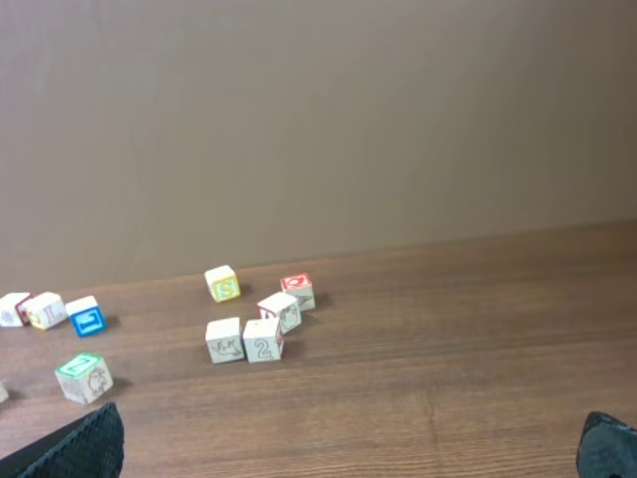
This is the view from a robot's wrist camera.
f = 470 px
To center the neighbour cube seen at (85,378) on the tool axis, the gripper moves 23.2 cm left and 19.0 cm down.
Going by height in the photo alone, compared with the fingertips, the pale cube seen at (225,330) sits higher.
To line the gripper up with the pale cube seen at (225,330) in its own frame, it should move 12.0 cm left and 17.2 cm down.
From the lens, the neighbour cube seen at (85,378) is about 40.7 cm away.
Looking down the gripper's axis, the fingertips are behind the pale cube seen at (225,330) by 30.4 cm.
